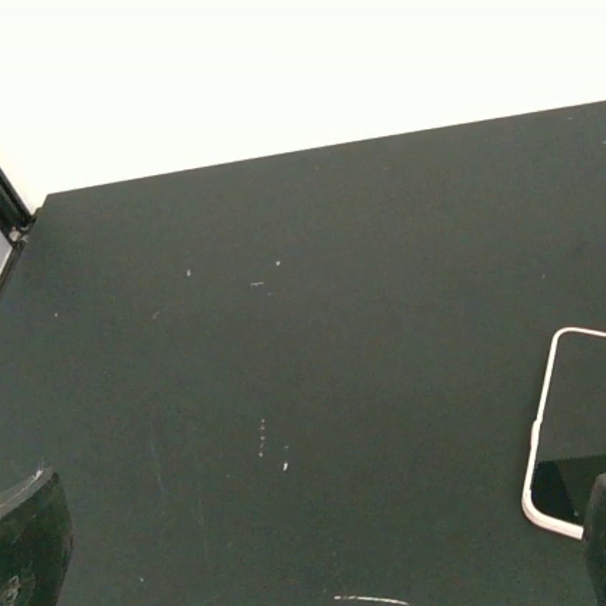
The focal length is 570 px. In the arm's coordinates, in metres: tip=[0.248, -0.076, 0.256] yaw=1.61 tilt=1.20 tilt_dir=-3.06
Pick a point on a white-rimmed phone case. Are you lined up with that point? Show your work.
White-rimmed phone case: at (562, 527)
Going straight down, the gripper lands: below the picture
Offset right in the picture ≈ 0.110 m
Offset up in the picture ≈ 0.093 m
Picture right, in the arm's axes = (cos(yaw), sin(yaw)) = (cos(1.61), sin(1.61)) = (-0.039, 0.999)
Picture up, in the arm's axes = (-sin(yaw), cos(yaw)) = (-0.999, -0.039)
Move = offset right × picture right + offset up × picture up = 0.110 × (-0.039, 0.999) + 0.093 × (-0.999, -0.039) = (-0.097, 0.106) m
Goal = tip + move = (0.248, -0.076) + (-0.097, 0.106) = (0.151, 0.030) m
Length of the move = √((-0.097)² + 0.106²) = 0.144 m
Lined up (within 0.02 m)? 0.144 ≥ 0.02, so no
